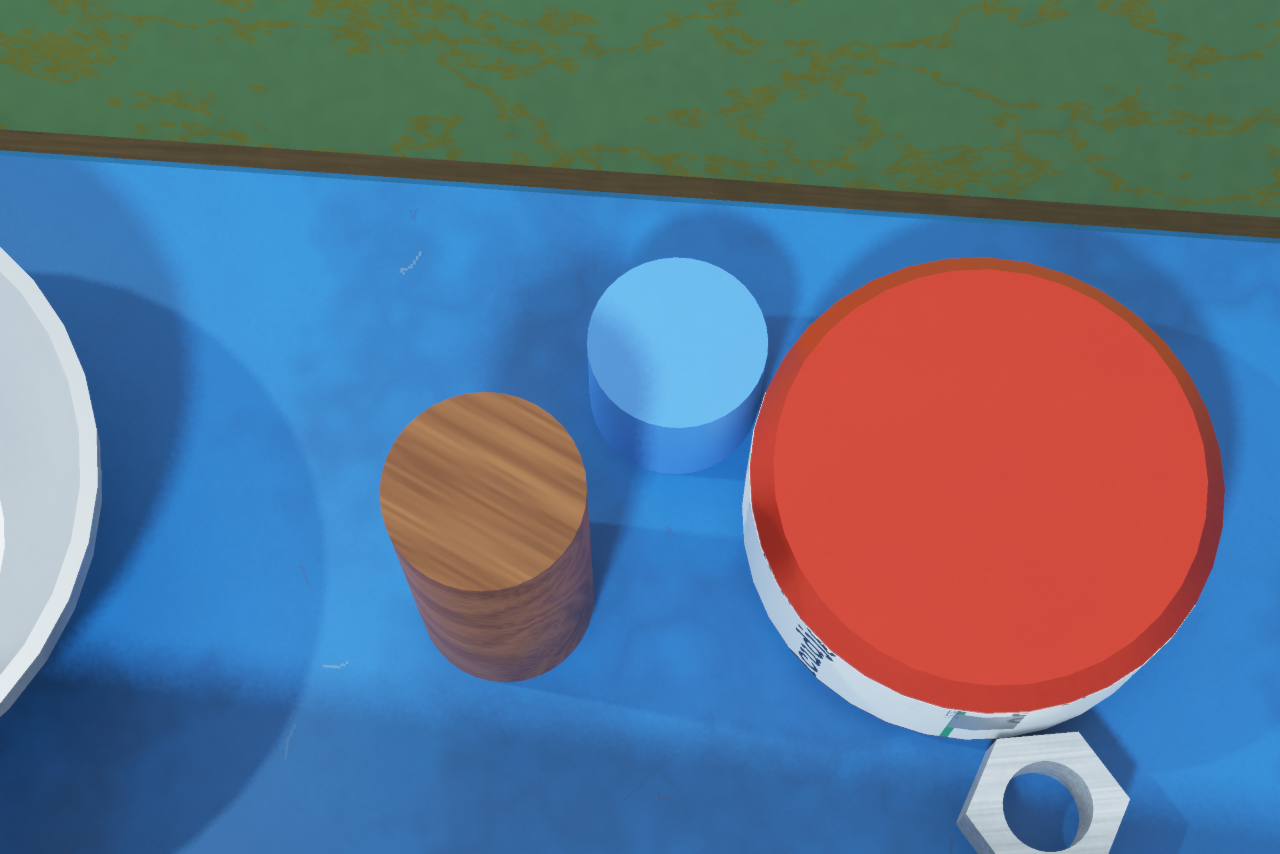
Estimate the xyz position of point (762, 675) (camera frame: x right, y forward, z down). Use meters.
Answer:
(0.023, 0.422, 0.047)

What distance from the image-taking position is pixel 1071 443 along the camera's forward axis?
0.400 metres

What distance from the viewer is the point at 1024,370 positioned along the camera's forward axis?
1.326 feet

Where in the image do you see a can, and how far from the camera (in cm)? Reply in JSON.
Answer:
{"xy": [980, 497], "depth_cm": 39.7}

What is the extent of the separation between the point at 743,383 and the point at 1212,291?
0.341ft

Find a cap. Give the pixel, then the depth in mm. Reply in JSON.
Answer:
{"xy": [676, 364], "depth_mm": 410}

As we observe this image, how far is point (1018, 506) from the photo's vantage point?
39.6cm

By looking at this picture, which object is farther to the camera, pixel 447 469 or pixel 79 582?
pixel 79 582

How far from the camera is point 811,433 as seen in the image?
0.400 metres

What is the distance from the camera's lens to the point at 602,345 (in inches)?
16.18

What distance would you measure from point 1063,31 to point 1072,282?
70.7 cm

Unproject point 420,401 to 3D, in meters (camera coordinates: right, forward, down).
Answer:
(-0.043, 0.439, -0.005)

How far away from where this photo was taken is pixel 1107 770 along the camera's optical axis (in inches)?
15.89

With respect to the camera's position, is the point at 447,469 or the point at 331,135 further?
the point at 331,135

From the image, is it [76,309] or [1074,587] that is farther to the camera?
[76,309]

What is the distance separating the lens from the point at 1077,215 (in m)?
1.275

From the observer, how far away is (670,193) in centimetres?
127.9

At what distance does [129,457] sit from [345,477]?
42mm

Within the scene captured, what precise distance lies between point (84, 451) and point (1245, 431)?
0.219 meters
